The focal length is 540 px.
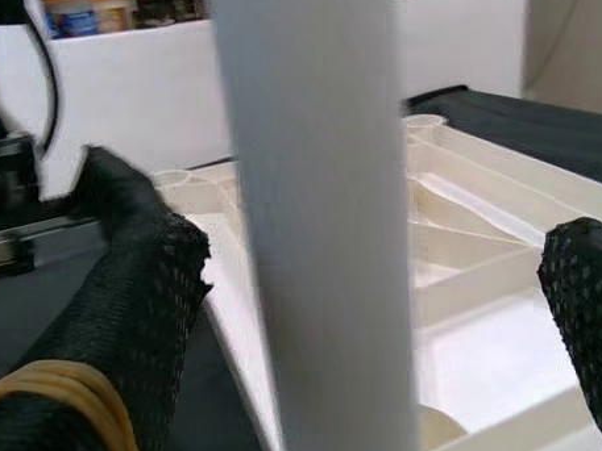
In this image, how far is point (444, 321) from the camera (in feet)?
1.068

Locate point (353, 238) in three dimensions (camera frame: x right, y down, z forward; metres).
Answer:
(0.008, 0.002, 0.084)

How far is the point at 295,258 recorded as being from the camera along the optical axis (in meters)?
0.086

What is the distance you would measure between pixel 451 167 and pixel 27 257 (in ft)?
1.432

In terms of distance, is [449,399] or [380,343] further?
[449,399]

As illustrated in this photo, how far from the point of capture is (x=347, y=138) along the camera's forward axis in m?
0.084

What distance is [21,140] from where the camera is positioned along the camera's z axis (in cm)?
19.4

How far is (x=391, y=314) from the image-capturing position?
90 mm

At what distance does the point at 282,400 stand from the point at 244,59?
61 millimetres

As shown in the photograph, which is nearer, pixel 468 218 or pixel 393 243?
pixel 393 243

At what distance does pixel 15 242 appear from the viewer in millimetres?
202

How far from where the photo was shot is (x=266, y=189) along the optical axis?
0.283 ft

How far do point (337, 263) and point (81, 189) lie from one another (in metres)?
0.151

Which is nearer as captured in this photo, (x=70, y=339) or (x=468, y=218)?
(x=70, y=339)

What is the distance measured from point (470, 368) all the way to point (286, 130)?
236 mm

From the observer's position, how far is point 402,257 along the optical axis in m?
0.089

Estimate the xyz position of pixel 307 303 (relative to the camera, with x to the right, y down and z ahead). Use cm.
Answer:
(0.1, 1.3, 8.8)
